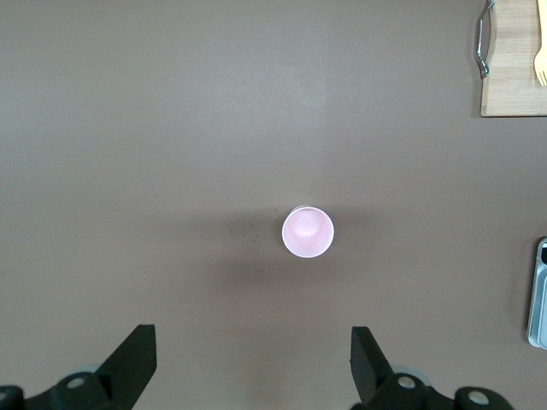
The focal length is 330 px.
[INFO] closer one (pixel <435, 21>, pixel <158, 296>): pixel <435, 21>
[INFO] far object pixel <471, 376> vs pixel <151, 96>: pixel <471, 376>
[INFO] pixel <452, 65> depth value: 0.512 meters
